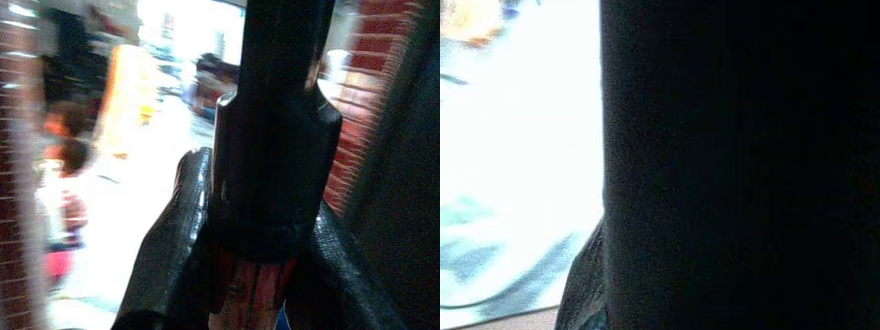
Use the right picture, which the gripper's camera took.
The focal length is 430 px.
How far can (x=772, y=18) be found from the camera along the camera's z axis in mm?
54

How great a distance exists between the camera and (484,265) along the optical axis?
3.124ft

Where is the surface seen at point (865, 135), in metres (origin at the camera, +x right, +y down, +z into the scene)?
(0.027, -0.004, 0.056)

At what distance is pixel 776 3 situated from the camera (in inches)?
2.11

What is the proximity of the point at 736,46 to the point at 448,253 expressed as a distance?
3.488 ft

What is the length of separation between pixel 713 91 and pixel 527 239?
3.389 feet

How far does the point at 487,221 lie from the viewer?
1.054m

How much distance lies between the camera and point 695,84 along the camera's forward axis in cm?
5.7

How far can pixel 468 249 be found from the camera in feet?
3.227

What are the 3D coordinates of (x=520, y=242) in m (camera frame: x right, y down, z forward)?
(-0.331, 0.184, 1.009)

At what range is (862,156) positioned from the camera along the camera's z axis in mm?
57

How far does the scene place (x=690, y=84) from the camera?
5.7 cm

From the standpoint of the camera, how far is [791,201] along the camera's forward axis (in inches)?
2.33

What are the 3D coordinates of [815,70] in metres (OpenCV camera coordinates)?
(0.020, -0.012, 0.055)

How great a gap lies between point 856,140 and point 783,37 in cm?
1.7
